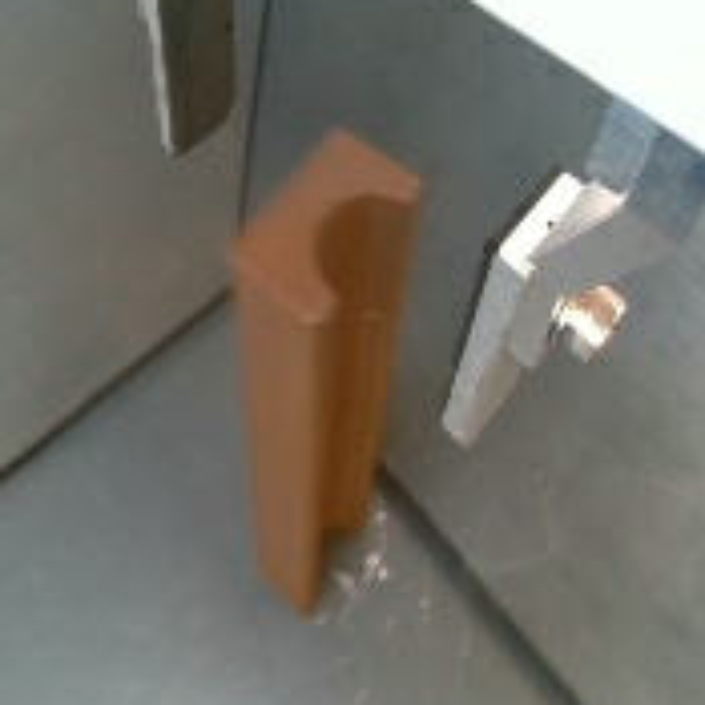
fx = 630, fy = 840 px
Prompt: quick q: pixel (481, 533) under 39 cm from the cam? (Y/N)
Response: Y

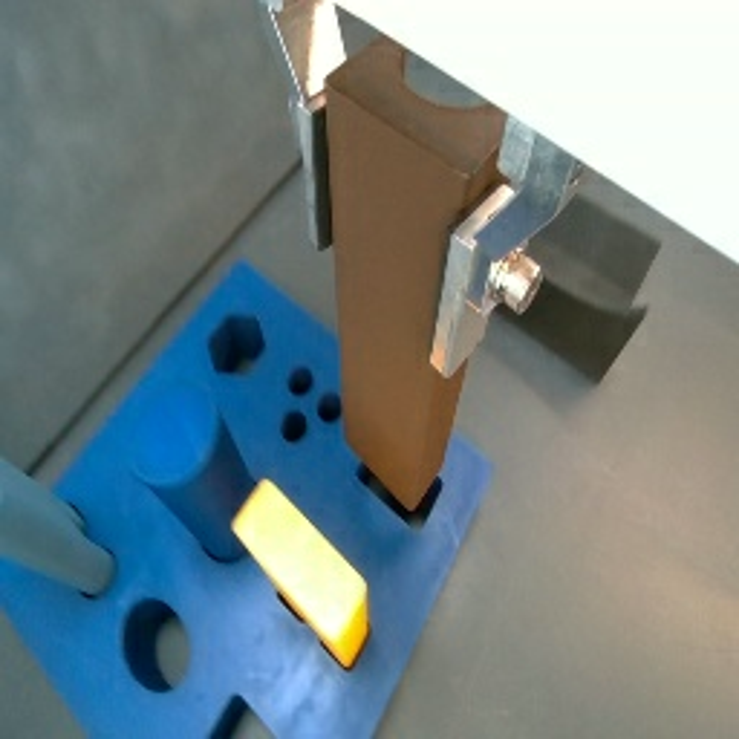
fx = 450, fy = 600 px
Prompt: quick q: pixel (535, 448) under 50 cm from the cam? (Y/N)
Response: Y

